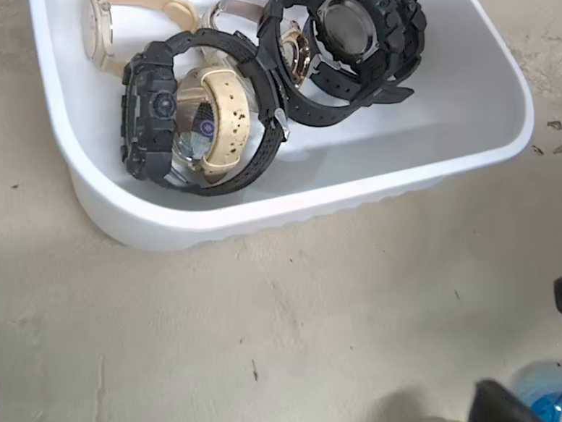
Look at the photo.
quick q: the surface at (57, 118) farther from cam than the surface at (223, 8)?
No
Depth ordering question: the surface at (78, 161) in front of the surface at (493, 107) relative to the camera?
Yes
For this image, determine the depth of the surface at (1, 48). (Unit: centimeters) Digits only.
22
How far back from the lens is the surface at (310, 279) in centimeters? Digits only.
24
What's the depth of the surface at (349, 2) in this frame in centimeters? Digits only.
26
